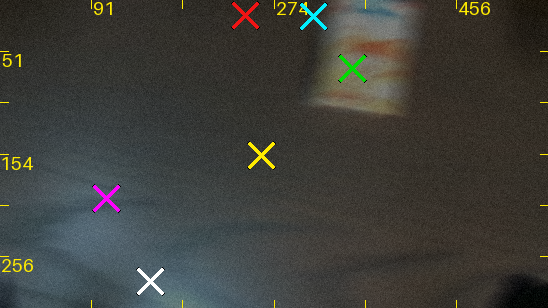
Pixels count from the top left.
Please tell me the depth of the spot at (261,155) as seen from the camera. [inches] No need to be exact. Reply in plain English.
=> From where the picture was taken, the spot at (261,155) is about 13 inches away.
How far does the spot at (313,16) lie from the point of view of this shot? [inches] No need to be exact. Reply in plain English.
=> Judging by eye, the spot at (313,16) is 13 inches from the camera.
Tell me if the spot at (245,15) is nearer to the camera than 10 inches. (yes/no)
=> no
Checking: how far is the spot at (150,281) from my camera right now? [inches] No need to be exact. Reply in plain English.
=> From where the picture was taken, the spot at (150,281) is about 13 inches away.
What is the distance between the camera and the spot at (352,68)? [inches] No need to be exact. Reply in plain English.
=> Judging by eye, the spot at (352,68) is 12 inches from the camera.
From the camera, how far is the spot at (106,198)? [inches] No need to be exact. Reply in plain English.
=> Relative to the camera, the spot at (106,198) sits at a depth of 13 inches.
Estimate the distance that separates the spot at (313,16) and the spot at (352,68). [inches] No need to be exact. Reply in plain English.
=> The spot at (313,16) and the spot at (352,68) are 2 inches apart.
